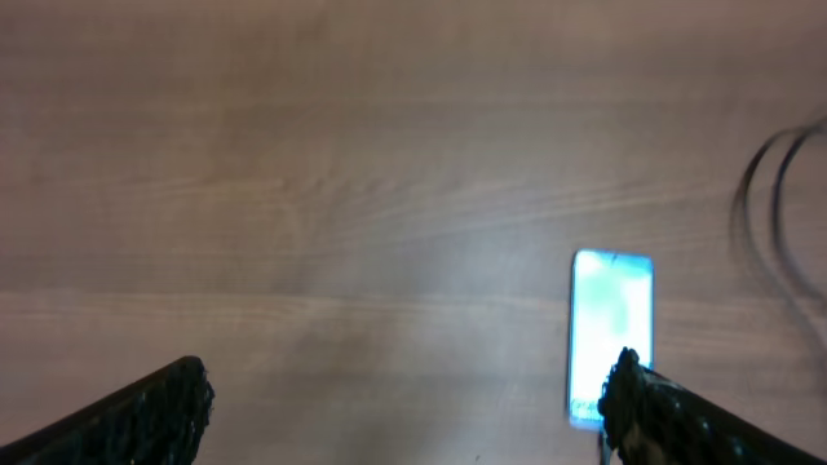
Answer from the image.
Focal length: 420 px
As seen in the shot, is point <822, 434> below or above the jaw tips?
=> below
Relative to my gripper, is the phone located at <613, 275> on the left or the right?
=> right
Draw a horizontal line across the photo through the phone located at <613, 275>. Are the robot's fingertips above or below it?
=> below
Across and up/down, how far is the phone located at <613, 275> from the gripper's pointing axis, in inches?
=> 7.6 to the right and 5.6 down
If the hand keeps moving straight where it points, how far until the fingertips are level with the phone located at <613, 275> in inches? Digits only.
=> 10.8
